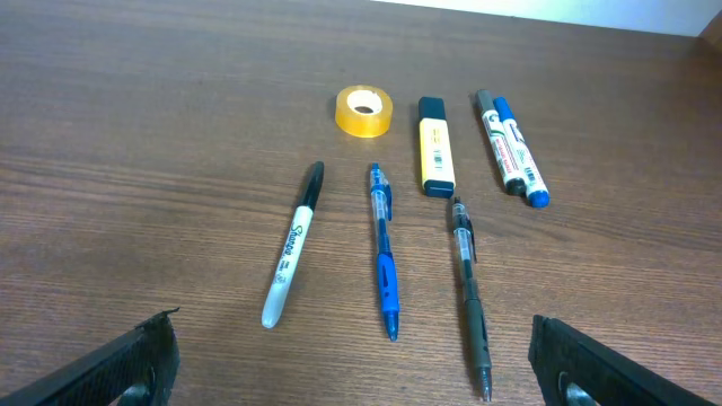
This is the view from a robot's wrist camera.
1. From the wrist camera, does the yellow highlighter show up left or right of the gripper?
Right.
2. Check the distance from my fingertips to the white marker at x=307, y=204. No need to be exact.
176 mm.
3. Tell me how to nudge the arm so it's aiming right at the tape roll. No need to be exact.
5 mm to the right / 9 mm up.
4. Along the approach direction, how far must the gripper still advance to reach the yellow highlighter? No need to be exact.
213 mm.
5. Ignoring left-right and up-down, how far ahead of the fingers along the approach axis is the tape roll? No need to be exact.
281 mm.
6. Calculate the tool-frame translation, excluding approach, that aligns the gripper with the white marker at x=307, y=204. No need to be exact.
37 mm to the left / 40 mm down.
